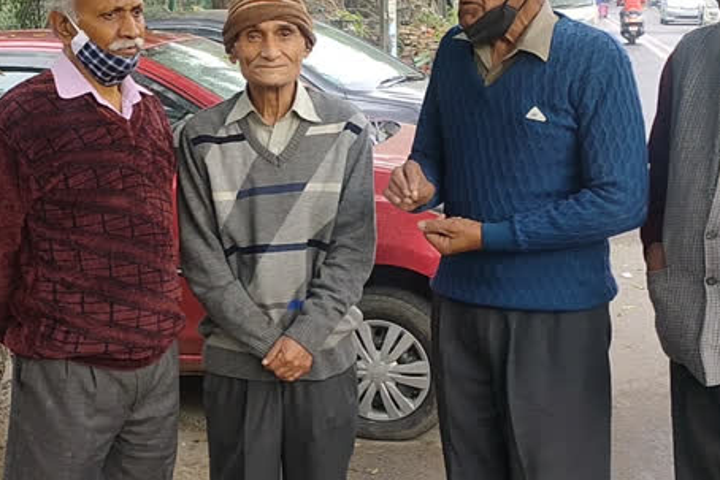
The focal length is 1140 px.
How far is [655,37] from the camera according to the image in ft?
112

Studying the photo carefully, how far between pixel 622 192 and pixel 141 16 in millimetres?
1210

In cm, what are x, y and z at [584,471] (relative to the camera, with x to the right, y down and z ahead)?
(54, 55, 280)

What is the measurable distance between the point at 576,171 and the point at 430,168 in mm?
422

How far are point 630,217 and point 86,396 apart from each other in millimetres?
1319

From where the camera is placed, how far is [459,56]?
2.85 m

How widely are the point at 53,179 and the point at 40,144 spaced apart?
0.28ft

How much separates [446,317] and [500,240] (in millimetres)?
307

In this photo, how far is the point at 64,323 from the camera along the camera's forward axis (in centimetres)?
259

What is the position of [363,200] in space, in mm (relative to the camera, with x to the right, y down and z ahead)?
(9, -100, 2868)

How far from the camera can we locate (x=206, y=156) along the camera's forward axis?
2.77 meters

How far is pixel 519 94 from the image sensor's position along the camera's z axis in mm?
2681

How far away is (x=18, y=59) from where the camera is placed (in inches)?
211

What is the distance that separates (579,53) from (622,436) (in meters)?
2.80

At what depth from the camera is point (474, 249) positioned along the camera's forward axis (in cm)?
269

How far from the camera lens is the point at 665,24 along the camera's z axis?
138 ft

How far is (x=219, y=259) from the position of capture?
278cm

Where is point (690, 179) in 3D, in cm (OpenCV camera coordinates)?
(78, -14, 274)
